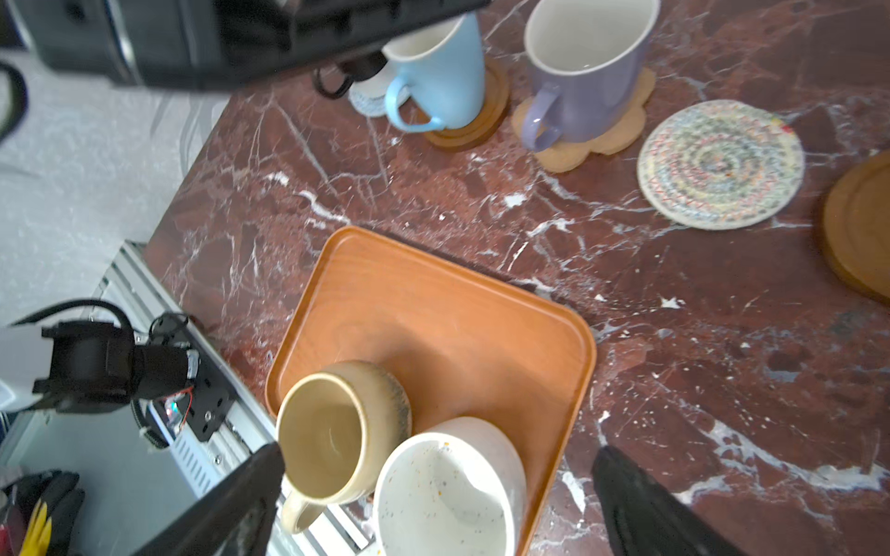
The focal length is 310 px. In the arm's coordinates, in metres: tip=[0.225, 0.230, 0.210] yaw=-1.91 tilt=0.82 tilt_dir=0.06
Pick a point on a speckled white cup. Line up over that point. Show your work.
Speckled white cup: at (449, 495)
Spot straight below the gripper: (517, 402)
Gap right in the picture ≈ -0.061 m
Gap up in the picture ≈ -0.071 m
Picture right, in the arm's axes = (cos(yaw), sin(yaw)) = (cos(-1.91), sin(-1.91)) = (-0.333, -0.943)
Picture up, in the arm's axes = (-sin(yaw), cos(yaw)) = (0.943, -0.333)
Move = gap right × picture right + gap up × picture up = -0.061 × (-0.333, -0.943) + (-0.071) × (0.943, -0.333) = (-0.047, 0.081) m
Target = tip + move = (0.225, 0.230) + (-0.047, 0.081) = (0.178, 0.311) m
Distance to move = √((-0.047)² + 0.081²) = 0.094 m
Already lined up (within 0.02 m)? 0.094 ≥ 0.02, so no
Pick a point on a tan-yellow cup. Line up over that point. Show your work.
Tan-yellow cup: at (344, 413)
Spot straight below the gripper: (517, 402)
Gap right in the picture ≈ -0.156 m
Gap up in the picture ≈ -0.011 m
Picture right, in the arm's axes = (cos(yaw), sin(yaw)) = (cos(-1.91), sin(-1.91)) = (-0.333, -0.943)
Picture up, in the arm's axes = (-sin(yaw), cos(yaw)) = (0.943, -0.333)
Move = gap right × picture right + gap up × picture up = -0.156 × (-0.333, -0.943) + (-0.011) × (0.943, -0.333) = (0.042, 0.151) m
Target = tip + move = (0.225, 0.230) + (0.042, 0.151) = (0.267, 0.381) m
Distance to move = √(0.042² + 0.151²) = 0.157 m
Already lined up (within 0.02 m)? 0.157 ≥ 0.02, so no
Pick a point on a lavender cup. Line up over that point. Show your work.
Lavender cup: at (585, 37)
Spot straight below the gripper: (517, 402)
Gap right in the picture ≈ 0.087 m
Gap up in the picture ≈ 0.294 m
Picture right, in the arm's axes = (cos(yaw), sin(yaw)) = (cos(-1.91), sin(-1.91)) = (-0.333, -0.943)
Picture up, in the arm's axes = (-sin(yaw), cos(yaw)) = (0.943, -0.333)
Move = gap right × picture right + gap up × picture up = 0.087 × (-0.333, -0.943) + 0.294 × (0.943, -0.333) = (0.248, -0.180) m
Target = tip + move = (0.225, 0.230) + (0.248, -0.180) = (0.473, 0.050) m
Distance to move = √(0.248² + (-0.180)²) = 0.306 m
Already lined up (within 0.02 m)? 0.306 ≥ 0.02, so no
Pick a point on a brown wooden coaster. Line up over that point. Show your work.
Brown wooden coaster: at (563, 157)
Spot straight below the gripper: (517, 402)
Gap right in the picture ≈ 0.059 m
Gap up in the picture ≈ 0.211 m
Picture right, in the arm's axes = (cos(yaw), sin(yaw)) = (cos(-1.91), sin(-1.91)) = (-0.333, -0.943)
Picture up, in the arm's axes = (-sin(yaw), cos(yaw)) = (0.943, -0.333)
Move = gap right × picture right + gap up × picture up = 0.059 × (-0.333, -0.943) + 0.211 × (0.943, -0.333) = (0.179, -0.126) m
Target = tip + move = (0.225, 0.230) + (0.179, -0.126) = (0.404, 0.104) m
Distance to move = √(0.179² + (-0.126)²) = 0.219 m
Already lined up (within 0.02 m)? 0.219 ≥ 0.02, so no
